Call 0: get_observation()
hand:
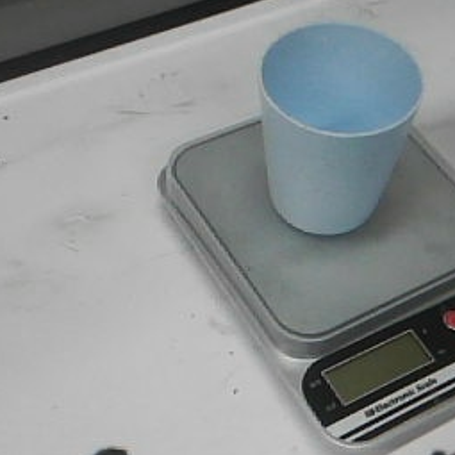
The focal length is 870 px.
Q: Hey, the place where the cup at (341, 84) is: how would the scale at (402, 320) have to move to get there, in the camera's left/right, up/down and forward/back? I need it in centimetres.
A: left: 3.1 centimetres, then up: 11.7 centimetres, then back: 0.4 centimetres
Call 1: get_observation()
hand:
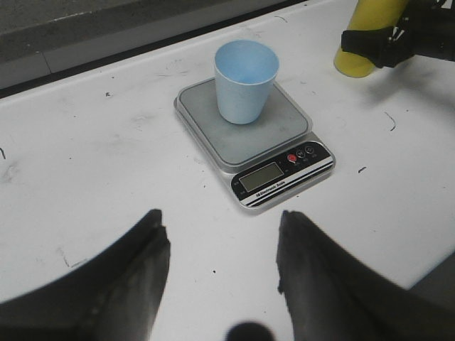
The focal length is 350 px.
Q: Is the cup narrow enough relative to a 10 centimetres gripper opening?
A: yes
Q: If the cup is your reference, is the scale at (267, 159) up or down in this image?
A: down
